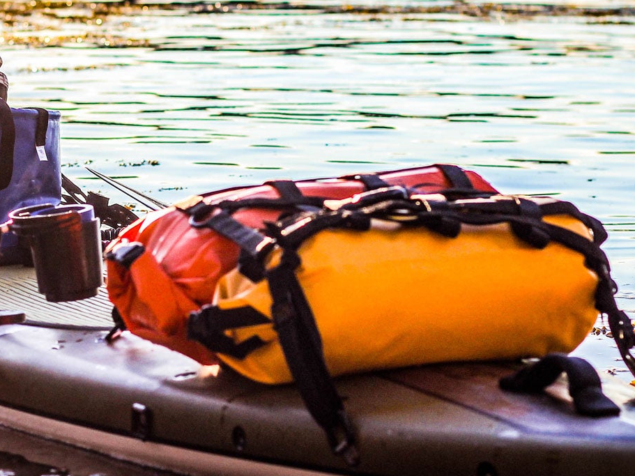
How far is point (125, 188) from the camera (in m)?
6.410
